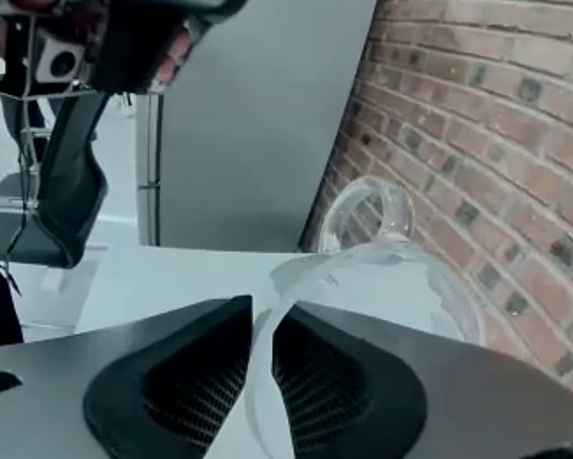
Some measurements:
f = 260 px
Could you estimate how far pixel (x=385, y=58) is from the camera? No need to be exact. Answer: Roughly 594 mm.
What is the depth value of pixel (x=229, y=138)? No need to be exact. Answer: 627 mm or so.
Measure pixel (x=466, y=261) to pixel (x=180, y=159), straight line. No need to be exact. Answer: About 661 mm.
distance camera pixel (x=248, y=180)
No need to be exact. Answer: Approximately 730 mm.
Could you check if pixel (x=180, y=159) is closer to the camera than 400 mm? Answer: no
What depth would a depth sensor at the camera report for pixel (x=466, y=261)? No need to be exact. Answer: It's 448 mm away.
